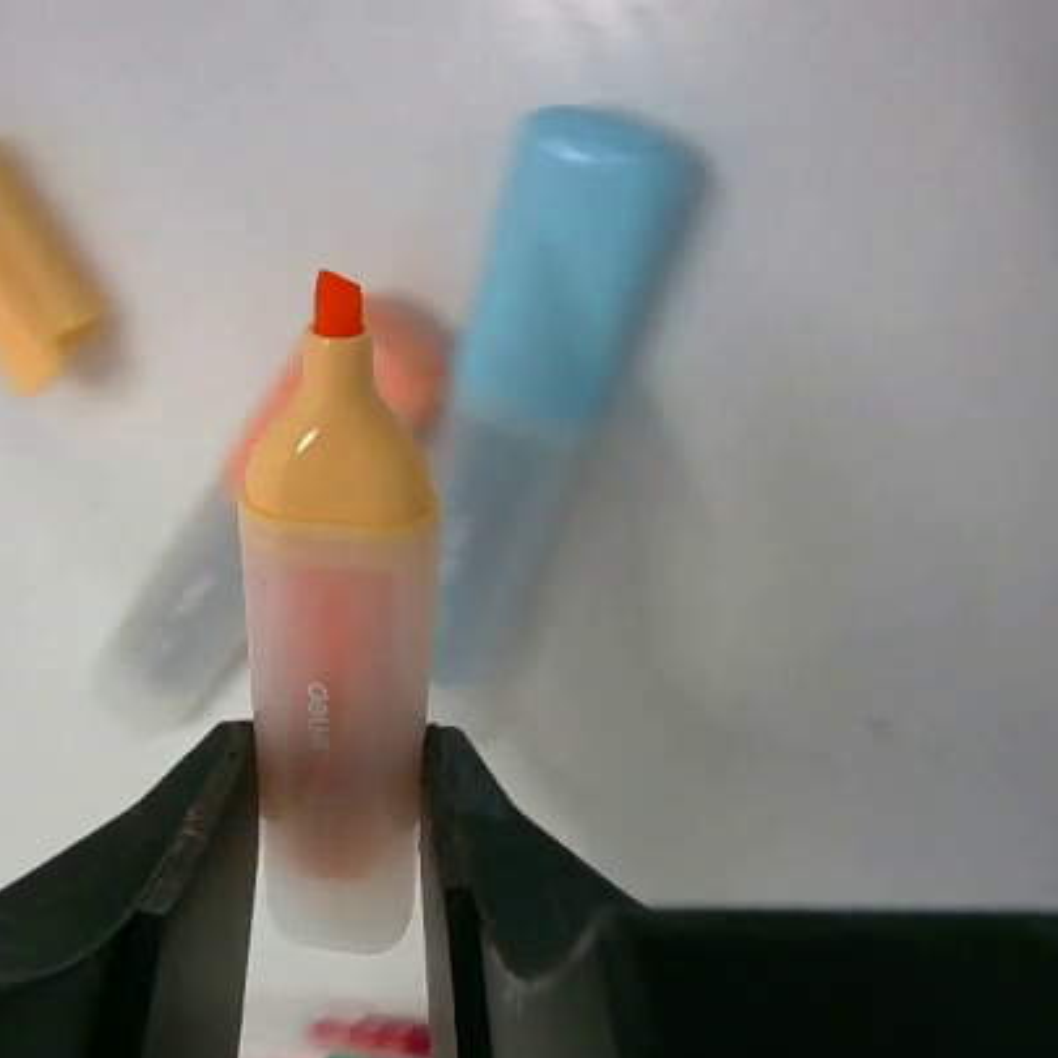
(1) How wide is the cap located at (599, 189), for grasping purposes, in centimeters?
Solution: 2.5 centimeters
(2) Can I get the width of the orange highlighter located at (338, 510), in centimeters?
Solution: 2.2 centimeters
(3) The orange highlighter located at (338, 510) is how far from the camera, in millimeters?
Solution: 110 millimeters
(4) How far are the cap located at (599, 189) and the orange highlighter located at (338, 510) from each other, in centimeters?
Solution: 7.2 centimeters
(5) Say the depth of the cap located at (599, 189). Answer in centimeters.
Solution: 14.6 centimeters
